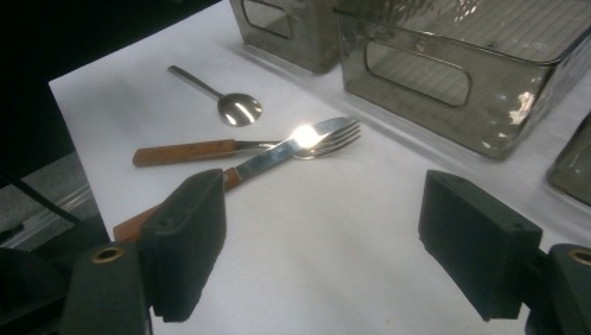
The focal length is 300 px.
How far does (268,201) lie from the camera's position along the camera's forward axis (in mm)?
222

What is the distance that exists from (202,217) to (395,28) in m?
0.184

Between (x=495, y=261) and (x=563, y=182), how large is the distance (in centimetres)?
15.6

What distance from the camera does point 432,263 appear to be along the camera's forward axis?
172mm

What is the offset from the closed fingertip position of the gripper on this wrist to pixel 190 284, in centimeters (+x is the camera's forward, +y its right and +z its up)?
(-4.2, -3.3, -2.1)

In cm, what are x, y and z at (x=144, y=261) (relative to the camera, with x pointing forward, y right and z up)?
(6.6, -3.3, -2.1)

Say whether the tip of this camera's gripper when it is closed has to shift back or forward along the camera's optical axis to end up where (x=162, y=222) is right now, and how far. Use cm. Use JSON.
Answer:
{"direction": "back", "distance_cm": 4.4}

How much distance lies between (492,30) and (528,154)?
167 millimetres

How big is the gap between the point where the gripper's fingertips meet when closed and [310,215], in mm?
99

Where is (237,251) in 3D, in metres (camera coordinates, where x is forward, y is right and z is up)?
(0.201, -0.038, -0.056)

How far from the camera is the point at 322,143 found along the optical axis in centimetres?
24.6

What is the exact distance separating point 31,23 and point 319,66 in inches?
41.84

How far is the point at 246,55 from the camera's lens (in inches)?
14.68

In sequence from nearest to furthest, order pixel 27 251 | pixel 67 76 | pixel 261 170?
pixel 261 170, pixel 27 251, pixel 67 76

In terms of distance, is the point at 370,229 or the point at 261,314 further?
the point at 370,229

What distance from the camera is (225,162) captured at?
257mm

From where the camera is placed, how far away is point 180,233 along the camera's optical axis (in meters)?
0.066

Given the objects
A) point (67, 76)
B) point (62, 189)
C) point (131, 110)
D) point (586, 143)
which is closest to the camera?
point (586, 143)

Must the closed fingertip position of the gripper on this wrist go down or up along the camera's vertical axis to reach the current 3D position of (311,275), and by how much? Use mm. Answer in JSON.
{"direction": "down", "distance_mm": 58}

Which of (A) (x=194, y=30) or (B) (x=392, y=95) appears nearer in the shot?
(B) (x=392, y=95)

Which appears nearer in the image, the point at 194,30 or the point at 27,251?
the point at 27,251

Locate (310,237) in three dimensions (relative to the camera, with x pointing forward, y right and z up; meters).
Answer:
(0.197, 0.010, -0.046)

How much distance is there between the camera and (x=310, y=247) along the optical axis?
19.3cm

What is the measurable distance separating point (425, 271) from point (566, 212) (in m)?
0.091

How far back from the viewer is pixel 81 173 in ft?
4.247

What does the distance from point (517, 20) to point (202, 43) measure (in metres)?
0.370

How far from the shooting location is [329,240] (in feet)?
0.636
